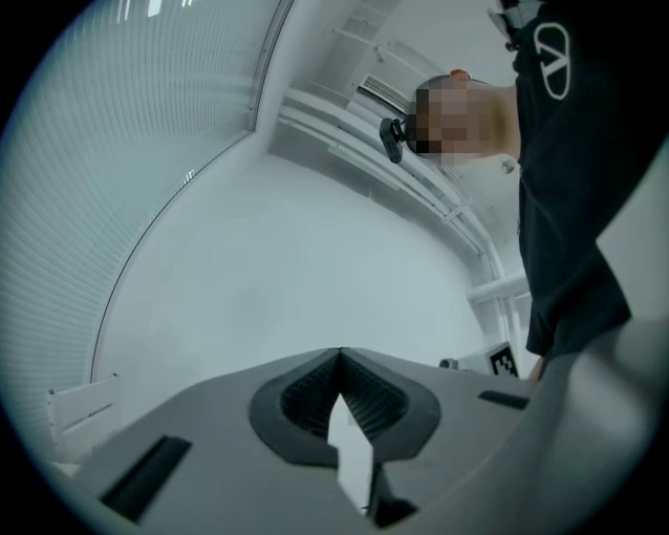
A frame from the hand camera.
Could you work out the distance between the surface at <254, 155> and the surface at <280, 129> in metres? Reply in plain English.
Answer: Close to 0.56 m.
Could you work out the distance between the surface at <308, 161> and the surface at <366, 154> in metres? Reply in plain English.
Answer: Close to 0.62 m.
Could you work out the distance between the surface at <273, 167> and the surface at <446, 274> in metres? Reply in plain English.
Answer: Close to 2.22 m.
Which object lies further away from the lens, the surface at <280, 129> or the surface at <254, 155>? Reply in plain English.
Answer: The farther one is the surface at <280, 129>.
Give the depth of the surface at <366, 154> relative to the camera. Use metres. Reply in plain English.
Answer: The surface at <366, 154> sits about 1.32 m away.
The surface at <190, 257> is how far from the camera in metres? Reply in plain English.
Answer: It's about 0.68 m away.
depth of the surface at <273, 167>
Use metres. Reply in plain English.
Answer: That's 1.25 m.
